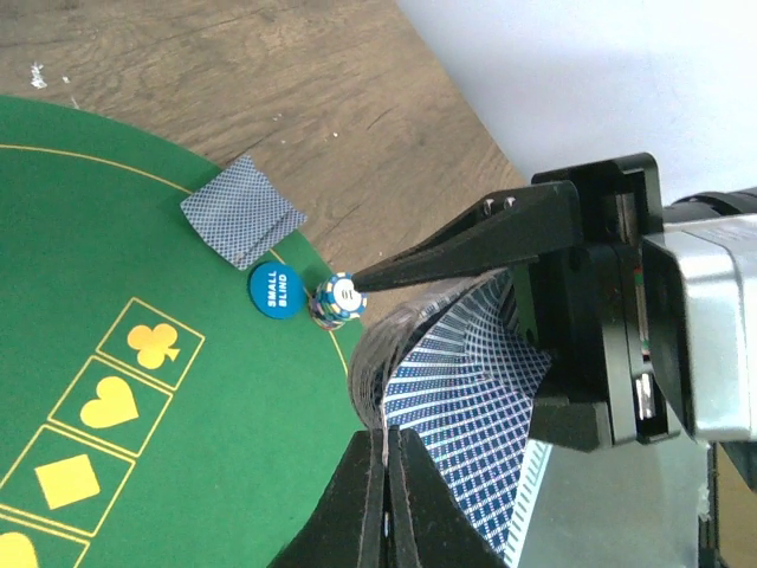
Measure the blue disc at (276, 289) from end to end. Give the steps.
Real size ≈ 4.7 cm
Edges: (276, 263), (276, 318)
Size in the image = 318 - 263 = 55 px
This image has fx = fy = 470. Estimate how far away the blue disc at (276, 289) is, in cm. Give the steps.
Distance = focal length × real size / size in the image = 470 × 4.7 / 55 = 40.2 cm
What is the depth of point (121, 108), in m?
0.350
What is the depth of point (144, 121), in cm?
36.0
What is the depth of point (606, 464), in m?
0.621
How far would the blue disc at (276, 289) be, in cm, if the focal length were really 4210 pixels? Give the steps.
Distance = focal length × real size / size in the image = 4210 × 4.7 / 55 = 359.8 cm
